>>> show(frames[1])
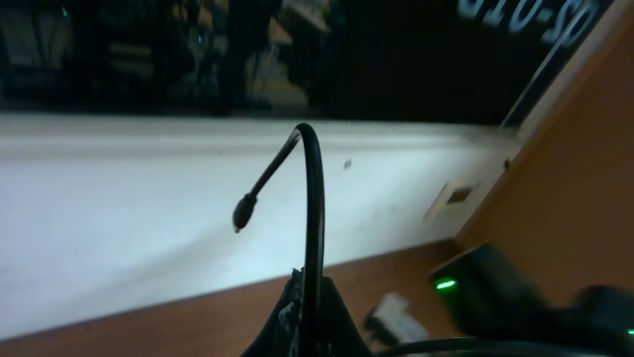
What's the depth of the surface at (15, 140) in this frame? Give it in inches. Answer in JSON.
{"answer_in": 14.1}
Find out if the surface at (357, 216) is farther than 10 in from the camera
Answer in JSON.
{"answer": true}
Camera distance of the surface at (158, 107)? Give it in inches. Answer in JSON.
{"answer_in": 18.6}
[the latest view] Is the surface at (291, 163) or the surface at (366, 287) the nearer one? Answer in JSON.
{"answer": "surface at (291, 163)"}
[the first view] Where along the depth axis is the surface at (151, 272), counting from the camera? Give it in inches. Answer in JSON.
{"answer_in": 22.5}
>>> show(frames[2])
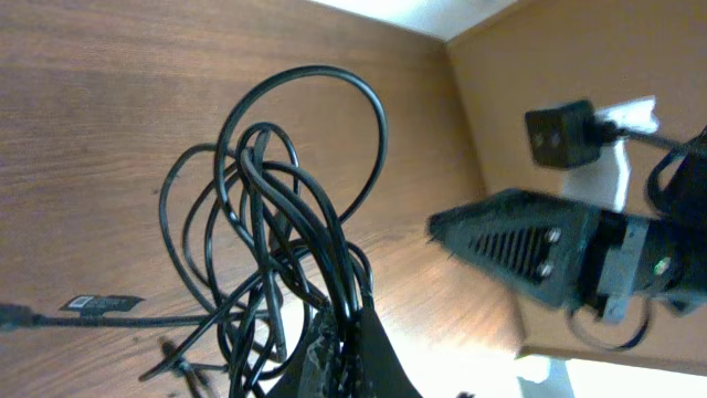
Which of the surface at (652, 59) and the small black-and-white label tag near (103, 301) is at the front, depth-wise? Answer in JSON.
{"answer": "small black-and-white label tag near (103, 301)"}
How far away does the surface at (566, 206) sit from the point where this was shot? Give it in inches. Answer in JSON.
{"answer_in": 8.3}
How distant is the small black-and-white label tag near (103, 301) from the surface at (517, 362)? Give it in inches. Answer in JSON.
{"answer_in": 34.5}
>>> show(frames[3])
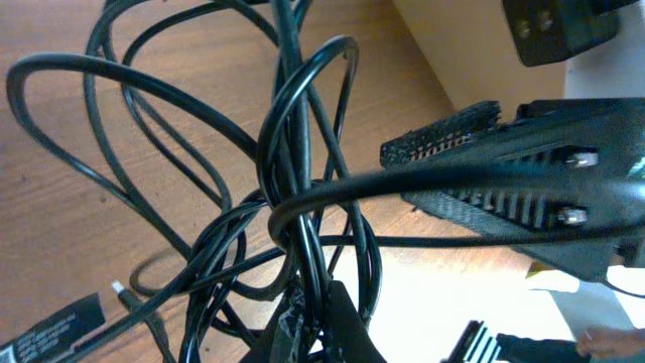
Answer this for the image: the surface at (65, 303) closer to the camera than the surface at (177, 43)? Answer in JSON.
{"answer": true}
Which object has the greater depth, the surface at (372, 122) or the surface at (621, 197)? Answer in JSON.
{"answer": "surface at (372, 122)"}
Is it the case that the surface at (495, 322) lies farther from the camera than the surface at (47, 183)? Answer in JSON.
{"answer": true}
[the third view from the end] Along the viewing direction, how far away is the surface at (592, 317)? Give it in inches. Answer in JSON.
{"answer_in": 8.8}
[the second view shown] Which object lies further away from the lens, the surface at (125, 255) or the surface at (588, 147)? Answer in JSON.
{"answer": "surface at (125, 255)"}
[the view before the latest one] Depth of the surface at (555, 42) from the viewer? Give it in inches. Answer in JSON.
{"answer_in": 31.2}
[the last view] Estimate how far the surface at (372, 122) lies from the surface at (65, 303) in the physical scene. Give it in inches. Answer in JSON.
{"answer_in": 20.8}
